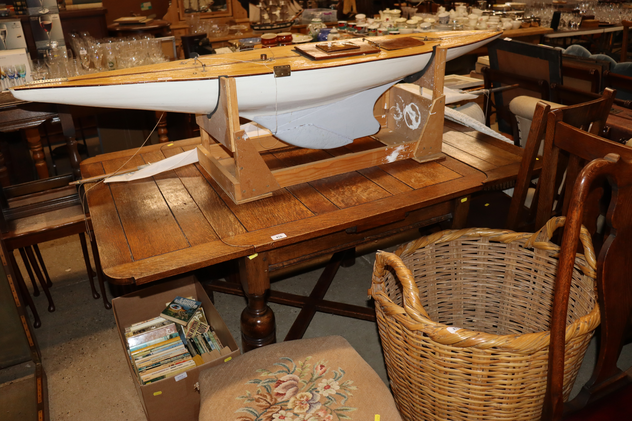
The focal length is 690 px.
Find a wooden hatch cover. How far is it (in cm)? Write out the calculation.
Location: (337, 52)
Opposite edges: (297, 50), (378, 48)
Size in the image = √((378 - 297)² + (50 - 48)²) = 81 px
Physical size ≈ 26.4 cm
Depth = focal length · physical size / size in the image = 690 · 26.4 / 81 = 224.9 cm
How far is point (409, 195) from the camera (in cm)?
212.1
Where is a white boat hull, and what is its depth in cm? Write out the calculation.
Location: (270, 99)
Opposite edges: (16, 95), (490, 38)
Size in the image = √((490 - 16)² + (95 - 38)²) = 477 px
Physical size ≈ 150.3 cm
Depth = focal length · physical size / size in the image = 690 · 150.3 / 477 = 217.4 cm
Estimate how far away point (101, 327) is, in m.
2.720
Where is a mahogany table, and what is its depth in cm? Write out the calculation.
Location: (296, 212)
Opposite edges: (96, 241), (517, 172)
Size in the image = √((517 - 96)² + (241 - 172)²) = 427 px
Physical size ≈ 128.7 cm
Depth = focal length · physical size / size in the image = 690 · 128.7 / 427 = 208.0 cm
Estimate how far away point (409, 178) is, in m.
2.232
